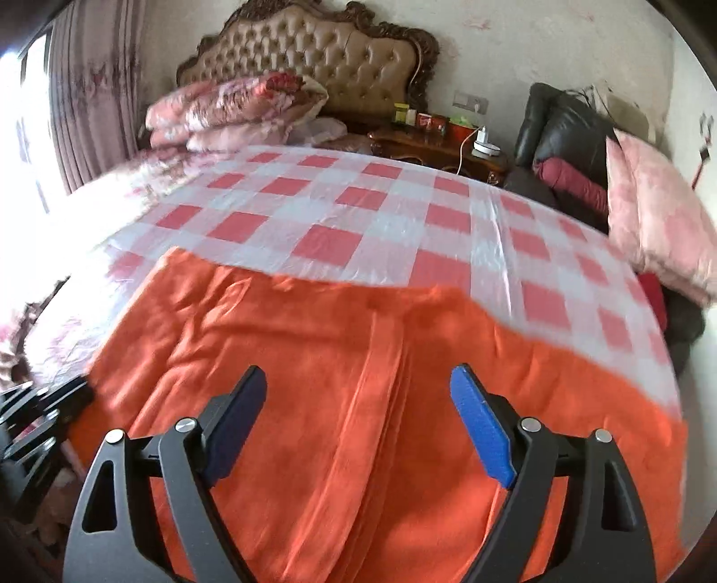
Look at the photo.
[request] Is the separation between pixel x=300, y=157 and the camera under 0.72 metres?
A) Yes
B) No
[reply] A) Yes
[request] is pixel x=574, y=234 further away than 0.1 metres from cam
A) No
B) Yes
[reply] B) Yes
[request] Could you estimate how far pixel x=447, y=118 is from the camera?
A) 4.220 metres
B) 2.115 metres
C) 0.531 metres
D) 1.060 metres
[reply] D) 1.060 metres
[request] the depth at pixel x=177, y=169?
A) 2.134 metres
B) 0.215 metres
C) 0.992 metres
D) 0.462 metres
[reply] C) 0.992 metres
[request] distance from pixel x=177, y=169 to pixel x=574, y=234?
A) 0.738 metres
B) 2.911 metres
C) 5.780 metres
D) 1.466 metres
[reply] D) 1.466 metres
[request] Estimate the camera's range to pixel x=280, y=401.
A) 0.237 metres
B) 0.144 metres
[reply] B) 0.144 metres
[request] What's the length of the vector from pixel x=261, y=197 to pixel x=248, y=181?
A) 0.021 metres
B) 0.070 metres
C) 0.031 metres
D) 0.047 metres
[reply] B) 0.070 metres
[request] Is pixel x=248, y=181 more than 0.8 metres from where the picture was taken?
A) Yes
B) No
[reply] B) No
